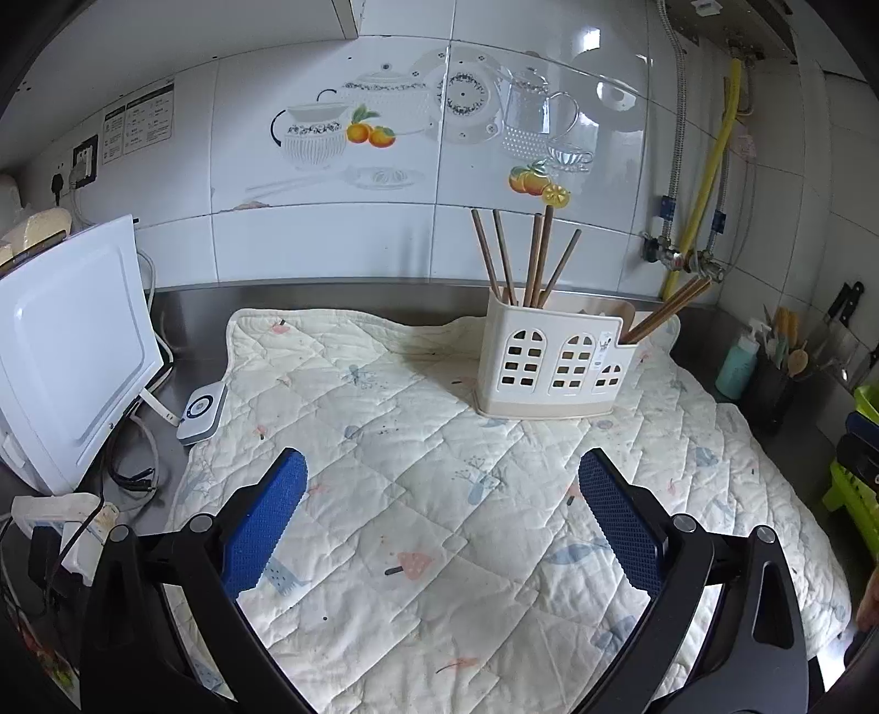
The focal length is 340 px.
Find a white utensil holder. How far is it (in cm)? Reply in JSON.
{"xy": [556, 360], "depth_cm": 36.4}
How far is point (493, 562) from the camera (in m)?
0.237
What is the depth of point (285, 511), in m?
0.091
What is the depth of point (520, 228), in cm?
46.5
